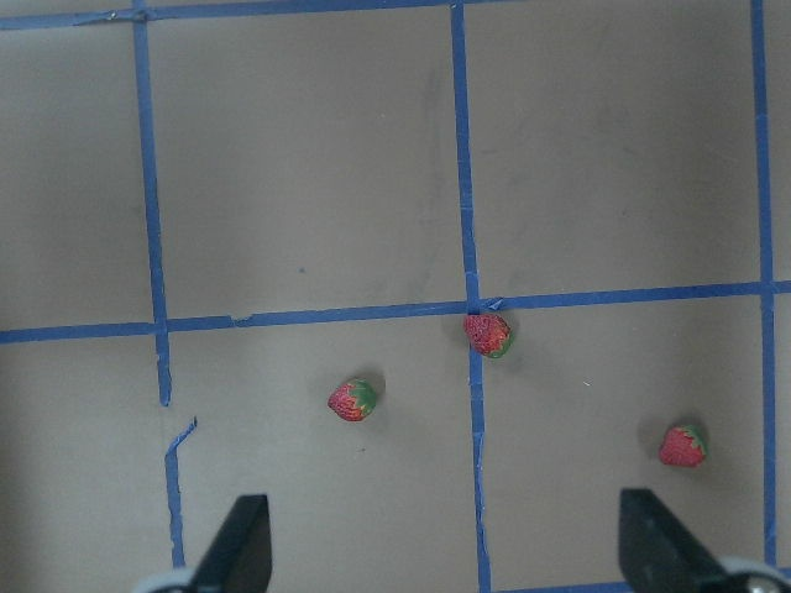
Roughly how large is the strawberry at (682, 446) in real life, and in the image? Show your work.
Real span ≈ 3.1 cm
Endpoints: (682, 425), (682, 466)
Span in the image = 466 − 425 = 41 px
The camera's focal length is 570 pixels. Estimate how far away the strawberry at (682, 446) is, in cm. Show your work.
Depth = focal length × real span / span in the image = 570 × 3.1 / 41 = 43.1 cm
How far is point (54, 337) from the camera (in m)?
0.440
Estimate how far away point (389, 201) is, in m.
0.441
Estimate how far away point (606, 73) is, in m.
0.439
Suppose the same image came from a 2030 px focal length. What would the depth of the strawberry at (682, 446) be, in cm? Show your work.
Depth = focal length × real span / span in the image = 2030 × 3.1 / 41 = 153.5 cm
